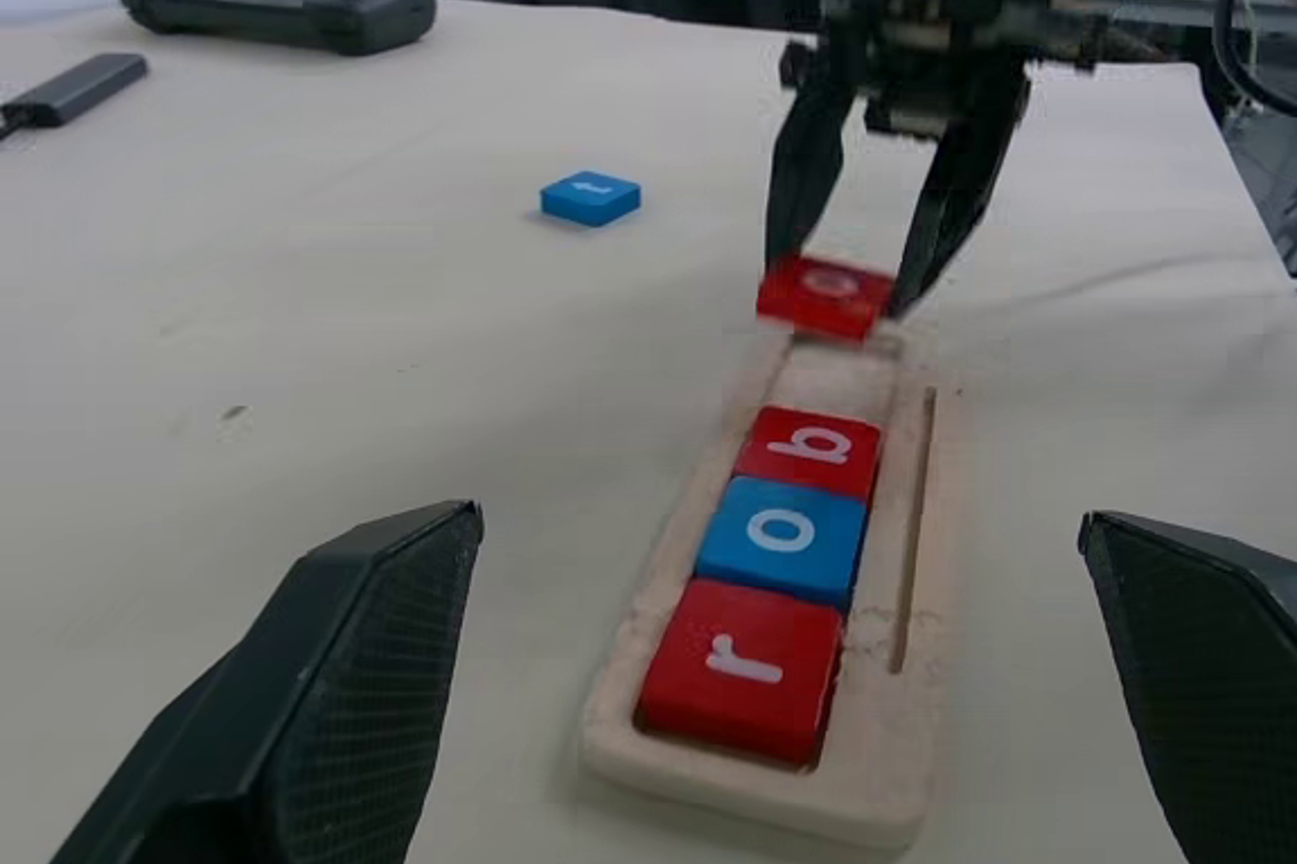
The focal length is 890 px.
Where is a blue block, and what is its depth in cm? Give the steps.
Position in the image: (589, 195)
Edges: (540, 199), (639, 199)
Span in the image = 639 - 540 = 99 px
Physical span ≈ 4.0 cm
Distance from the camera = focal length · physical span / span in the image = 890 · 4.0 / 99 = 36.0 cm
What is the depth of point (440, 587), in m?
0.089
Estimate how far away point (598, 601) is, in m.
0.185
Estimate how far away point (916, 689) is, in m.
0.157
